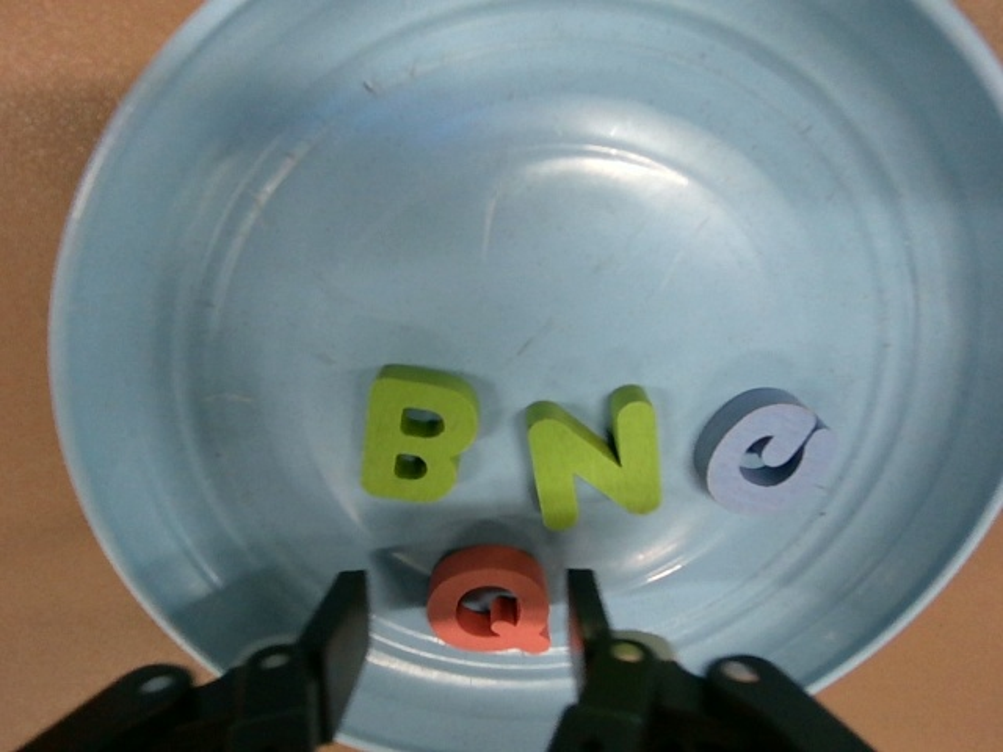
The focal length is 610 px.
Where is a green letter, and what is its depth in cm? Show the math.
Location: (566, 450)
Edges: (532, 469), (657, 445)
Size in the image = √((657 - 532)² + (469 - 445)²) = 127 px
Real size ≈ 2.9 cm
Distance = focal length · real size / size in the image = 610 · 2.9 / 127 = 13.9 cm
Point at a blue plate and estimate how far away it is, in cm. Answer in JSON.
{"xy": [701, 202], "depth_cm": 12.6}
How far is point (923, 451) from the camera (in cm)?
14.1
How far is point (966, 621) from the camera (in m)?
0.181
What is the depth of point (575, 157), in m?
0.121
